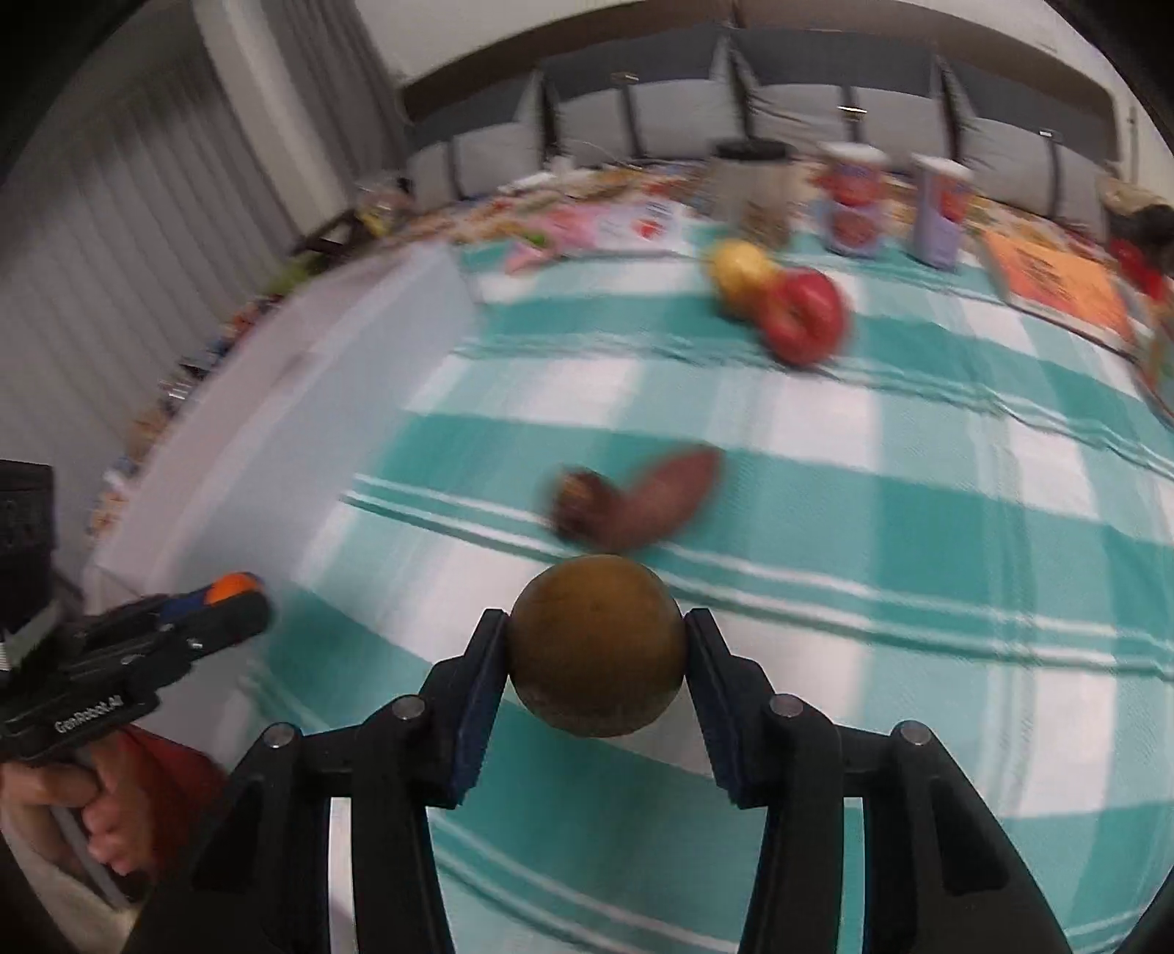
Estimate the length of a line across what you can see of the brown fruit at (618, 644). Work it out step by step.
Real span ≈ 4.2 cm
Opposite edges: (508, 653), (685, 639)
Span in the image = √((685 - 508)² + (653 - 639)²) = 178 px
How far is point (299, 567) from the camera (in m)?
0.298
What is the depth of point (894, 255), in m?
0.347
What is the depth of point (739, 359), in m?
0.300
